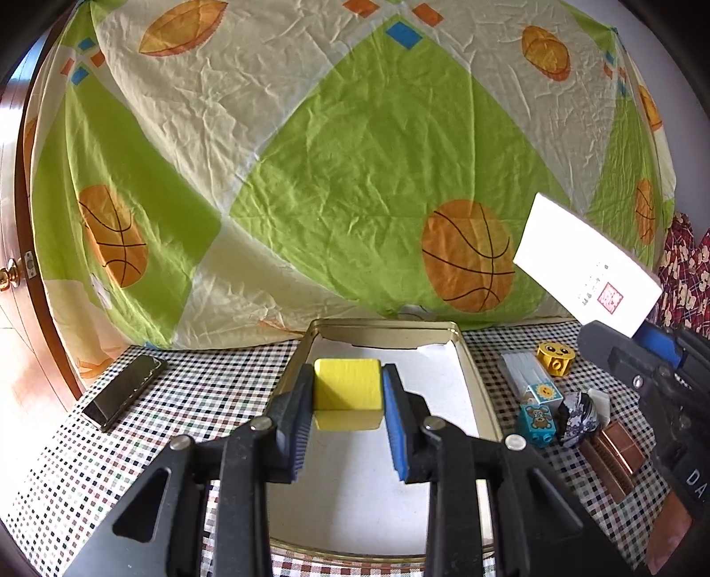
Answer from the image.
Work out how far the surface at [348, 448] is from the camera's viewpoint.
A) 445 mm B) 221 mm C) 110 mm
B
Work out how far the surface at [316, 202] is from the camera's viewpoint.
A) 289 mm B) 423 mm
A
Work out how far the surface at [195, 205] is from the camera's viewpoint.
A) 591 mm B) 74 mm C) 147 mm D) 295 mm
D
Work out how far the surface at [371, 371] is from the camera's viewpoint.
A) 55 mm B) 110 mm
B
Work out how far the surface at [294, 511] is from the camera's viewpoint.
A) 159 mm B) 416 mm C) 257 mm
A
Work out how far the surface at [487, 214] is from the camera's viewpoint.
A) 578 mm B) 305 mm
B
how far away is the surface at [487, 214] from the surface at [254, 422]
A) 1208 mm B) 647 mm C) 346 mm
C
